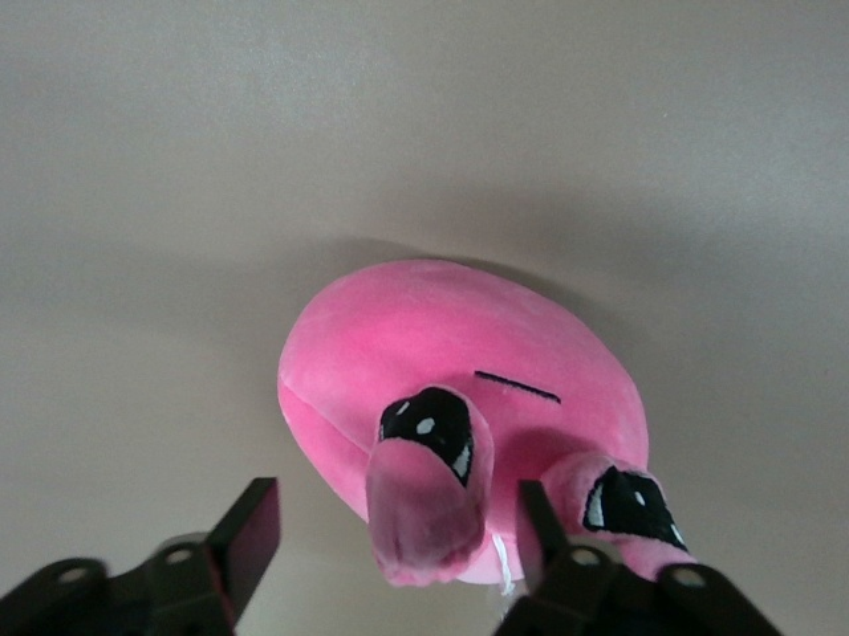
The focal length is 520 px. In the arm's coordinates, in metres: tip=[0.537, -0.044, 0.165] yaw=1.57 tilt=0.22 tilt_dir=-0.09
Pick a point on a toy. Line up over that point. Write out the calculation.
Toy: at (453, 359)
Where the gripper would land: (396, 517)
Offset right in the picture ≈ 0.020 m
Offset up in the picture ≈ 0.037 m
Picture right, in the arm's axes = (cos(yaw), sin(yaw)) = (cos(1.57), sin(1.57)) = (0.001, 1.000)
Picture up, in the arm's axes = (-sin(yaw), cos(yaw)) = (-1.000, 0.001)
Move = offset right * picture right + offset up * picture up = 0.020 * (0.001, 1.000) + 0.037 * (-1.000, 0.001) = (-0.037, 0.020) m
Goal = tip + move = (0.537, -0.044) + (-0.037, 0.020) = (0.500, -0.024) m
Distance to move = sqrt((-0.037)^2 + 0.020^2) = 0.042 m
Lined up before the move (within 0.02 m)? 0.042 >= 0.02, so no
